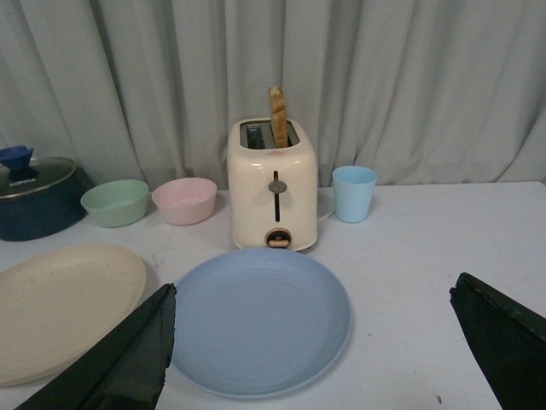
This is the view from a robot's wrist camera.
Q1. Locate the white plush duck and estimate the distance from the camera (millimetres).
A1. No white plush duck in view

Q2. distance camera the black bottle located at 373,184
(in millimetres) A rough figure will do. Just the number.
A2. Not in the image

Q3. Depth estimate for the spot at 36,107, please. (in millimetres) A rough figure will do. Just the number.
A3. 611

